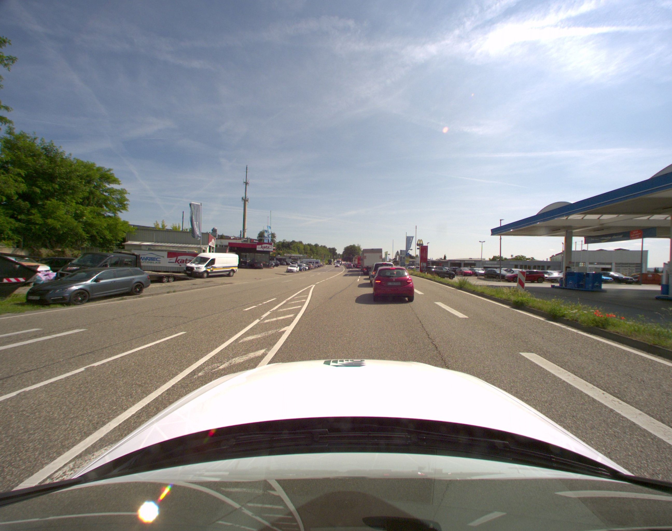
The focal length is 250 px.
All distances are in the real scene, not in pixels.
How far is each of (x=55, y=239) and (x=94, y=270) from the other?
1447cm

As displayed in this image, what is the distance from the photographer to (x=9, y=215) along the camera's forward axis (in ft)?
57.3

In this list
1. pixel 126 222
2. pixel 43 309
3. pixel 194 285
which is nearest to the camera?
pixel 43 309

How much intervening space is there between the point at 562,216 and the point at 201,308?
2166cm

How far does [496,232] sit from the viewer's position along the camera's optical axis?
1008 inches

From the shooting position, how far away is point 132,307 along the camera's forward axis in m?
9.83

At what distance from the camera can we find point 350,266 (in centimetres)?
7366

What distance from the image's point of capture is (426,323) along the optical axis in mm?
6435

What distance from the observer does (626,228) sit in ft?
66.8

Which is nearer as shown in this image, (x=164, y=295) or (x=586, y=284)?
(x=164, y=295)

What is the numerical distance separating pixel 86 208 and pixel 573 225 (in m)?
41.0

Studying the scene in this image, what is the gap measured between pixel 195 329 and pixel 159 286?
14.5 meters

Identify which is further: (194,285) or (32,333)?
(194,285)

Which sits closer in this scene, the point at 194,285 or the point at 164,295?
the point at 164,295

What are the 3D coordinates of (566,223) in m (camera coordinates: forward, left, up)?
(19.30, -17.29, 3.05)

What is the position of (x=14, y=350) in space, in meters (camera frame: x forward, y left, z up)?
(4.85, 6.29, -1.64)

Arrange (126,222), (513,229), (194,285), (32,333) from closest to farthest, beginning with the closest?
(32,333) < (194,285) < (513,229) < (126,222)

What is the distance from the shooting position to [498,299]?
33.8 feet

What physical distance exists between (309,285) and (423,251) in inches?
896

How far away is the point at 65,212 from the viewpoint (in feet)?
68.6

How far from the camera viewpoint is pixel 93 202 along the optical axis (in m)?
24.6

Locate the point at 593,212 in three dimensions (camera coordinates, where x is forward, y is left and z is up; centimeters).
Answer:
(1542, -1547, 311)

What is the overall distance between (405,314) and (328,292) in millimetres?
7334
